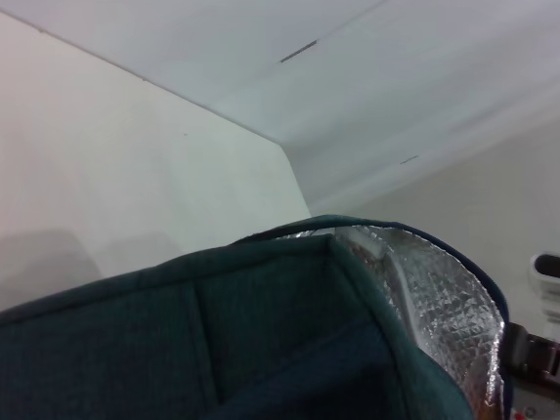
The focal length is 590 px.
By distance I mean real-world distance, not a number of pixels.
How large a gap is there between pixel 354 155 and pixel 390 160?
0.472 feet

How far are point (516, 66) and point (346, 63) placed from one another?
34.9cm

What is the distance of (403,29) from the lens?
63.0cm

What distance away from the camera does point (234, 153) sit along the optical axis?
68.7 centimetres

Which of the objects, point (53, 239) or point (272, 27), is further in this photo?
point (272, 27)

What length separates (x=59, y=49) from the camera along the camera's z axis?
1.465ft

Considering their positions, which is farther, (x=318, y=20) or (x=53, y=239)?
(x=318, y=20)

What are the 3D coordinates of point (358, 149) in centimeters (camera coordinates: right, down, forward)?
(13.3, -10.3, 101.8)

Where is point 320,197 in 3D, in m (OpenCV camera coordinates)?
(0.085, -0.026, 1.263)

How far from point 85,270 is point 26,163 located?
74 mm

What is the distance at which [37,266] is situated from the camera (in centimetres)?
33.8

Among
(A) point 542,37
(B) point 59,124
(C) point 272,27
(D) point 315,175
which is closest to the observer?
(B) point 59,124

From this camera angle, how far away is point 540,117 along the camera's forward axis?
4.136ft

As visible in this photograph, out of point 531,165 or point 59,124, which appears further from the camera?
point 531,165

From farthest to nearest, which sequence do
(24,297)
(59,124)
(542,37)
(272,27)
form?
(542,37)
(272,27)
(59,124)
(24,297)

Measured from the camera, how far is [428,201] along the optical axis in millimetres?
1400

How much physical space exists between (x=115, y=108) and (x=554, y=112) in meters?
1.049

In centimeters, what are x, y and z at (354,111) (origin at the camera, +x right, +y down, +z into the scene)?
(10.3, -13.7, 82.8)

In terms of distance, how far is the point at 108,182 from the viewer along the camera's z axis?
1.437ft

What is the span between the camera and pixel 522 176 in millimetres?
1348

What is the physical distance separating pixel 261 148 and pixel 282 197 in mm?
71

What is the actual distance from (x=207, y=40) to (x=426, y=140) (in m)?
0.678

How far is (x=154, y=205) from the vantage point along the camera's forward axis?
1.589 feet
